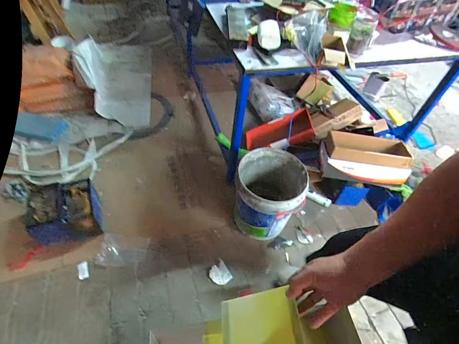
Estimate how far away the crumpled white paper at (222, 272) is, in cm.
124.8
